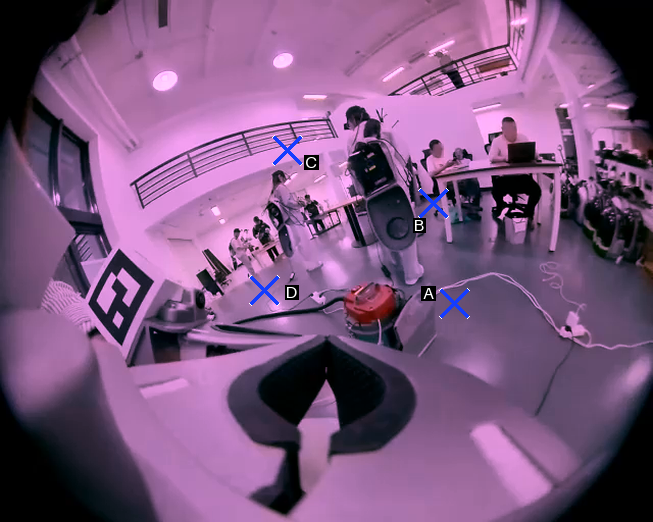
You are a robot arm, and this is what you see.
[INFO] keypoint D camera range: 254 cm
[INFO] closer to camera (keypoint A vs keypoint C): Keypoint A
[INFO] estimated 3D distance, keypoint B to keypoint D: 395 cm
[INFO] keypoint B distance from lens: 298 cm
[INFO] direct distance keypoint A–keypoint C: 483 cm
